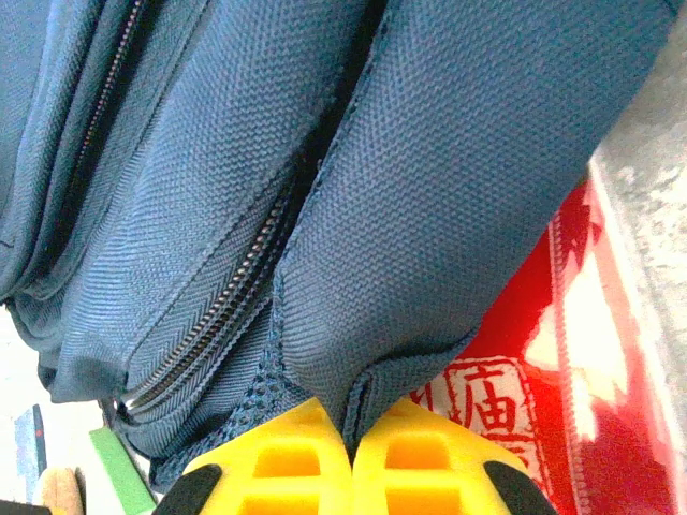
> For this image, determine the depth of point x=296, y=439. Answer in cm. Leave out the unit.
7.2
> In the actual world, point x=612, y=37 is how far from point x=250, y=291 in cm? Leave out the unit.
6.9
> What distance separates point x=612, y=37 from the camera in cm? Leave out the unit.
5.2
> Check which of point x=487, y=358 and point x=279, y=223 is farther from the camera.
point x=487, y=358
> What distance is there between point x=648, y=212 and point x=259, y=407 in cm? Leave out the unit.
8.9
